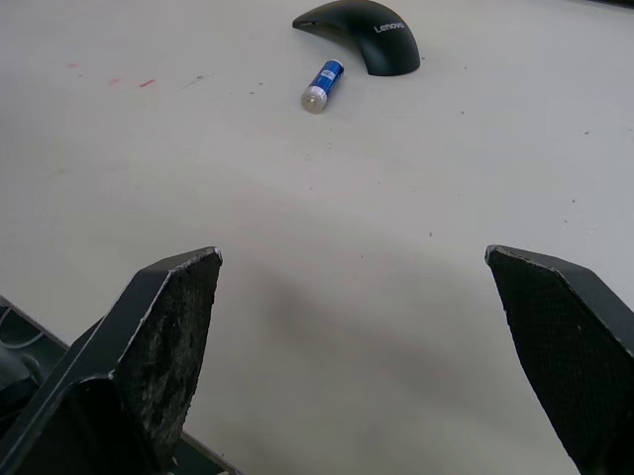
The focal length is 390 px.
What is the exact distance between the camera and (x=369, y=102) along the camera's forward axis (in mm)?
239

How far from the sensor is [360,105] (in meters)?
0.236

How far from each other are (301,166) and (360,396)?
0.383 ft

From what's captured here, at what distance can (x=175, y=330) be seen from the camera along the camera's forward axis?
72 millimetres

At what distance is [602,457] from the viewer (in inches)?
2.42

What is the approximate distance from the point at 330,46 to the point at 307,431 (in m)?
0.273

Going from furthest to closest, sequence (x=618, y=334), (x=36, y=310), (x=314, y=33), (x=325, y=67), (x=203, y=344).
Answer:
(x=314, y=33), (x=325, y=67), (x=36, y=310), (x=203, y=344), (x=618, y=334)

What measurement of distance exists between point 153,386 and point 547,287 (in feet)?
0.243

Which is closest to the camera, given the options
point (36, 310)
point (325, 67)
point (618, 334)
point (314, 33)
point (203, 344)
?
point (618, 334)

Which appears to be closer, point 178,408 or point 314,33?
point 178,408

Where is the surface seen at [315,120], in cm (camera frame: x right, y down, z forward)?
(0.0, -6.4, 22.2)

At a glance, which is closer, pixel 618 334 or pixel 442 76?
pixel 618 334

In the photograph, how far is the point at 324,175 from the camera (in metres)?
0.189

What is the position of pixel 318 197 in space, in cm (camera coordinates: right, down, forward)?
(0.1, -1.6, 17.8)

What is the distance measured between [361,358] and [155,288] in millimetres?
72

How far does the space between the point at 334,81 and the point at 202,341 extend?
0.659 feet

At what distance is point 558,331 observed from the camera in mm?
72

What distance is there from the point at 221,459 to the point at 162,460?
0.106ft

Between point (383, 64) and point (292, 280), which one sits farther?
point (383, 64)

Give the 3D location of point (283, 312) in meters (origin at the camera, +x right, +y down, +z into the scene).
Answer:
(-0.010, 0.026, 0.129)

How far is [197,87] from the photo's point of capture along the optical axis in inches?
9.45

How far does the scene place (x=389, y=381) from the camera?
0.360 feet

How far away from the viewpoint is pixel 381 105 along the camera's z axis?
0.237 m
